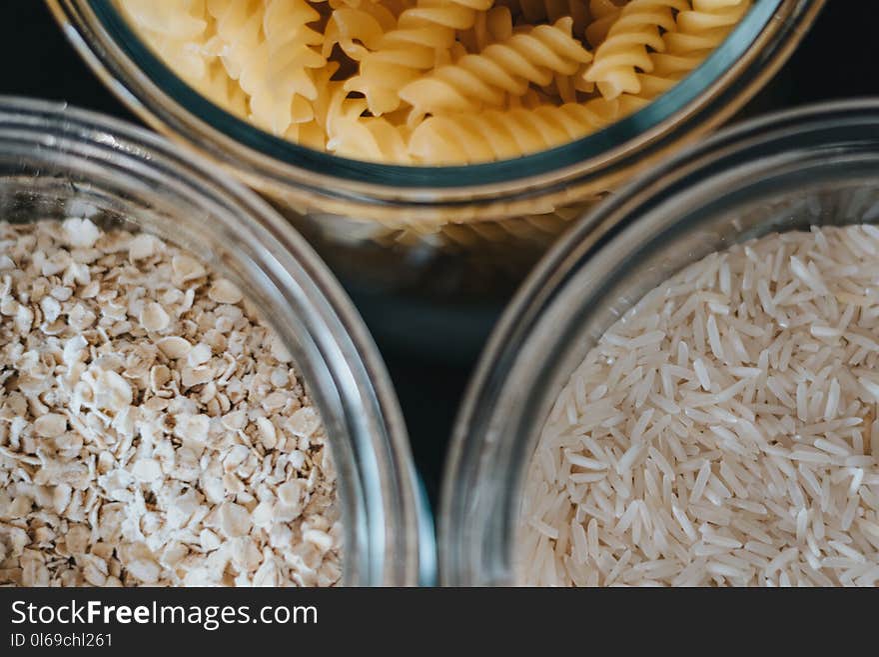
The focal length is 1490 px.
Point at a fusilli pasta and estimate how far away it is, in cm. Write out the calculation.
Location: (497, 71)
Edge pixels: (410, 103), (579, 43)
Size in the image = √((579 − 410)² + (103 − 43)²) = 179 px
Actual size ≈ 3.0 cm
Depth = focal length × actual size ÷ size in the image = 1490 × 3.0 ÷ 179 = 25.0 cm
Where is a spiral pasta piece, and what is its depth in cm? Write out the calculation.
Location: (506, 131)
Edge pixels: (409, 147), (620, 113)
Size in the image = √((620 − 409)² + (147 − 113)²) = 214 px
Actual size ≈ 3.5 cm
Depth = focal length × actual size ÷ size in the image = 1490 × 3.5 ÷ 214 = 24.4 cm
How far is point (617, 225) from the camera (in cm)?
25.7
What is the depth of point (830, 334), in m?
0.25
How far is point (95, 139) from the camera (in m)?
0.27
